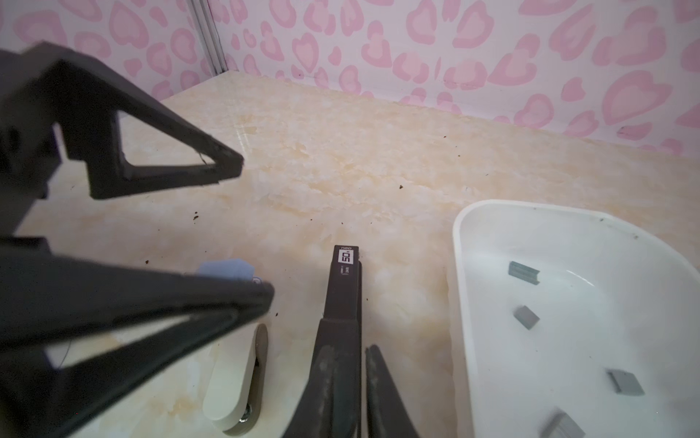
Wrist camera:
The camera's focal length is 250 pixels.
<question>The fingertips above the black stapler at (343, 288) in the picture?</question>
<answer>No.</answer>
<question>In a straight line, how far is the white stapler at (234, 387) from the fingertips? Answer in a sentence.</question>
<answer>The gap between the jaw tips and the white stapler at (234, 387) is about 10.5 cm.</answer>
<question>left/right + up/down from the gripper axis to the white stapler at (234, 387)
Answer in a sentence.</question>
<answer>In gripper coordinates, pointing the fingers straight at the white stapler at (234, 387) calls for a shift of 7.0 cm to the left and 7.1 cm down.</answer>
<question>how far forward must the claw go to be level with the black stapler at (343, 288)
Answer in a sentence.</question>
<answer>The black stapler at (343, 288) lies ahead of the gripper tips, along the gripper axis, by 8.3 cm.</answer>
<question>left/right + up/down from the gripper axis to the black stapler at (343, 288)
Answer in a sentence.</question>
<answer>In the gripper's frame, pointing the fingers straight at the black stapler at (343, 288) calls for a shift of 0.2 cm to the left and 4.1 cm down.</answer>
